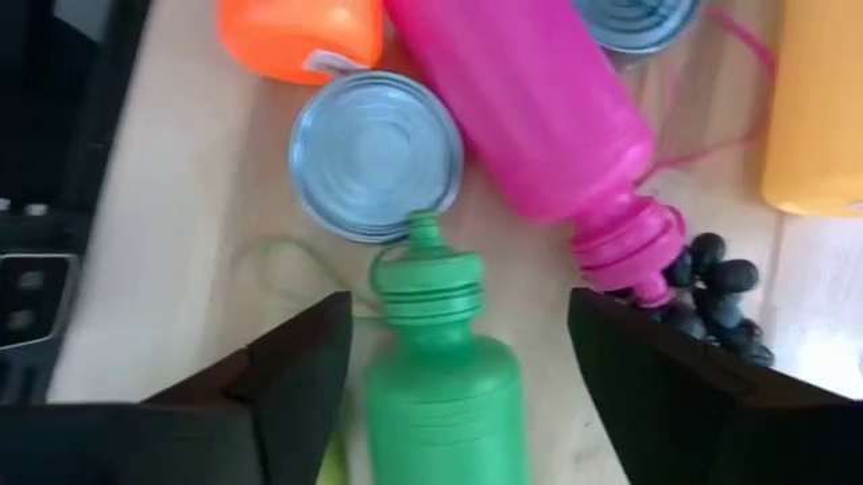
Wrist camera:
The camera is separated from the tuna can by 211 millimetres.
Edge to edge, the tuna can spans 83 millimetres.
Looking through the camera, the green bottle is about 180 millimetres away.
